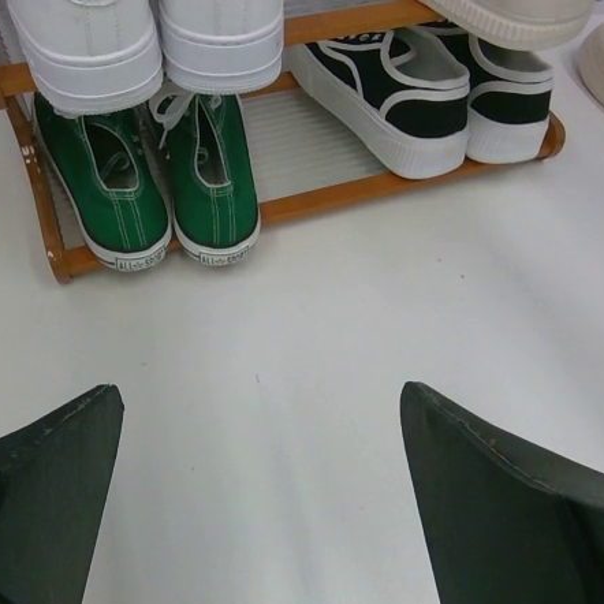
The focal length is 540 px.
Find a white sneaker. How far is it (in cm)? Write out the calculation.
Position in the image: (92, 51)
Opposite edges: (26, 57), (160, 57)
Apparent span = 160 − 26 = 134 px
True span ≈ 7.2 cm
Depth = focal length × true span ÷ apparent span = 540 × 7.2 ÷ 134 = 29.0 cm
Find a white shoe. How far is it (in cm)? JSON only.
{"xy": [509, 23], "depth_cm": 35.0}
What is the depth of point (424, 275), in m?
0.458
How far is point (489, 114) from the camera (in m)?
0.457
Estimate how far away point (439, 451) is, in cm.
11.6
